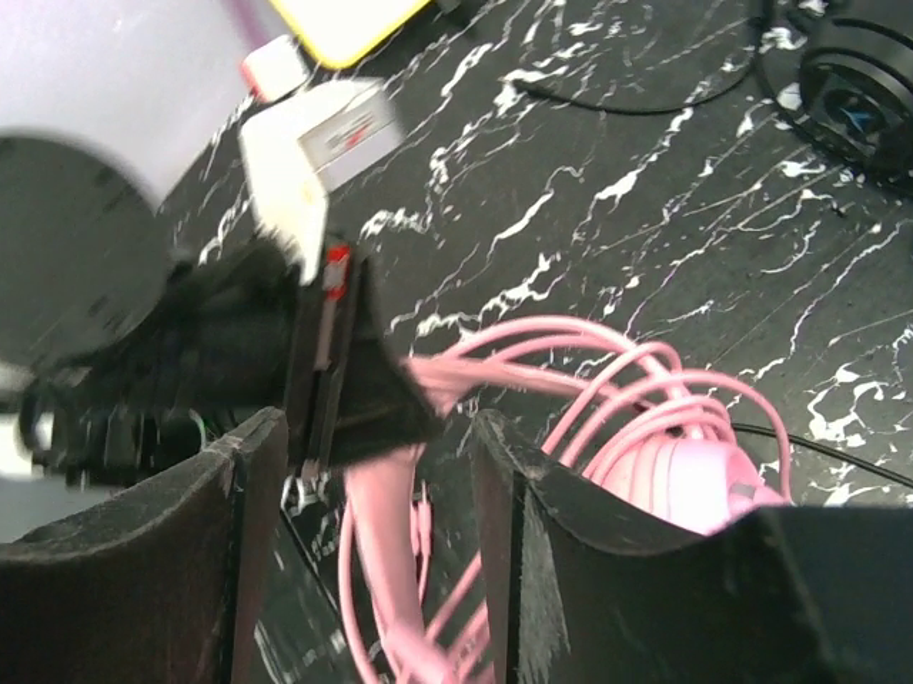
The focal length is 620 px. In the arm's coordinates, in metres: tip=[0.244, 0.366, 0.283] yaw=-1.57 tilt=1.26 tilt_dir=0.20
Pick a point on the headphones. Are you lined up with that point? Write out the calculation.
Headphones: at (903, 79)
Where the gripper would land if it went straight down: (620, 500)
Offset right in the image ≈ 0.160 m
Offset up in the image ≈ 0.163 m
Image right, in the arm's axes = (cos(yaw), sin(yaw)) = (cos(-1.57), sin(-1.57)) = (0.001, -1.000)
Image up, in the arm's axes = (-sin(yaw), cos(yaw)) = (1.000, 0.001)
Move = offset right · image right + offset up · image up = 0.160 · (0.001, -1.000) + 0.163 · (1.000, 0.001) = (0.163, -0.160) m
New position = tip + move = (0.244, 0.366) + (0.163, -0.160) = (0.407, 0.206) m
Distance to move = √(0.163² + (-0.160)²) = 0.228 m
Lined up (within 0.02 m)? 0.228 ≥ 0.02, so no
